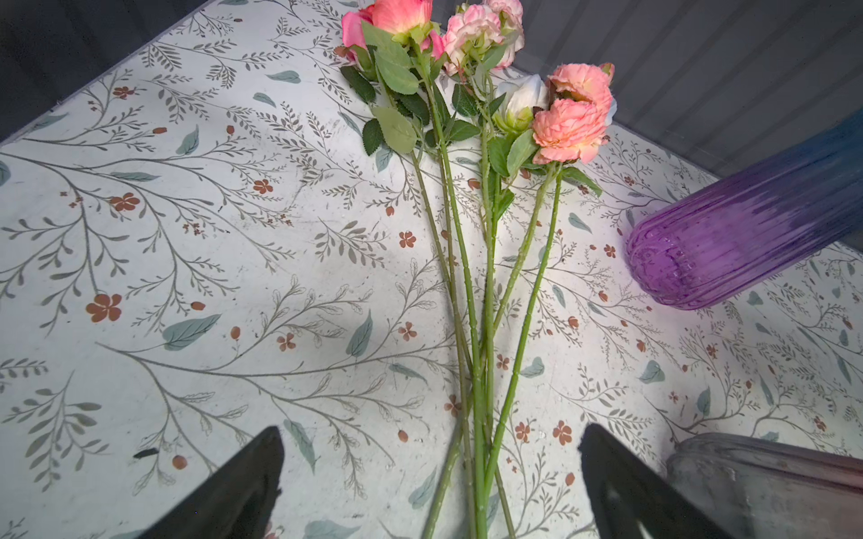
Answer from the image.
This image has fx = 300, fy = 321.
Measuring distance in pixels from the image's bottom edge, which of the coral rose at (571, 126) or the purple-blue vase is farther?
the coral rose
If the purple-blue vase and the coral rose at (571, 126) were both pushed leftward across the camera's view, which of the purple-blue vase or the coral rose at (571, 126) would be in the lead?
the coral rose
If this image were projected onto a thin translucent screen, which side of the coral rose at (571, 126) would the purple-blue vase seem to be on, right or left, to someone standing behind the screen?
left
Starting a slow downward pan at the top of the picture, which would a viewer see before the other: the coral rose at (571, 126) or the purple-blue vase?
the coral rose
